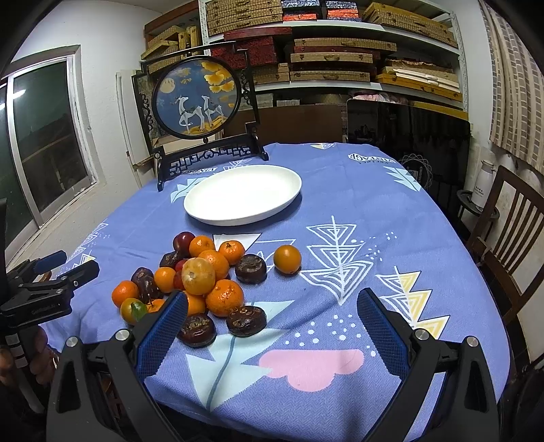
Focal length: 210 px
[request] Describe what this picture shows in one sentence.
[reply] A pile of orange, red and dark round fruits and an empty white oval dish sit on a blue patterned tablecloth, with a decorative round screen on a dark stand and shelves of stacked boxes behind.
[request] Give me the direct distance from the surface at column 401, row 267 to the point at column 374, row 211. (Unit: m) Roughly is fine. Leave out the unit.
[reply] 0.15
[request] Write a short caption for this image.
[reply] Fruit and white dish on blue tablecloth
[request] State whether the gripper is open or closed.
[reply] Open
[request] What depth does the camera see the surface at column 317, row 384 at in m? Roughly is fine. Leave out the unit.
[reply] 0.15
